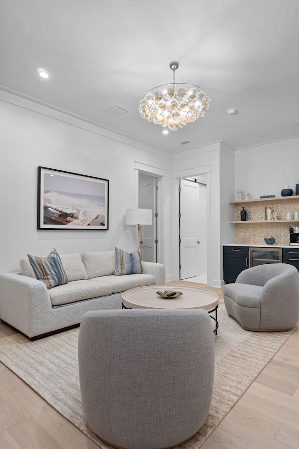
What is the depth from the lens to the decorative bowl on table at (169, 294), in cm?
271.7
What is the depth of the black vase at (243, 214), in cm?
560.2
